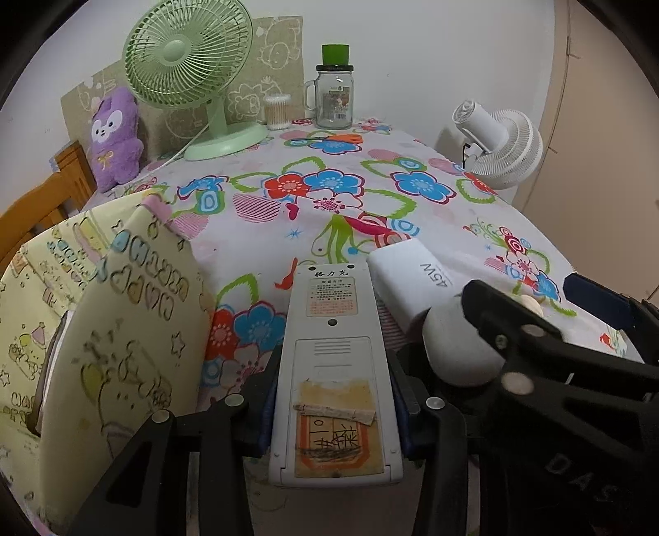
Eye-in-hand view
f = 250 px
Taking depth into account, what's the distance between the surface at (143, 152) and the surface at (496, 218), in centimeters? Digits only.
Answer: 69.3
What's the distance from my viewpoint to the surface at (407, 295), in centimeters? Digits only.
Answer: 14.6
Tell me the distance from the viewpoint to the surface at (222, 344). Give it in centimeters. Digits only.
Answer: 15.2
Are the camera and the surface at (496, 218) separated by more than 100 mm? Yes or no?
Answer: yes
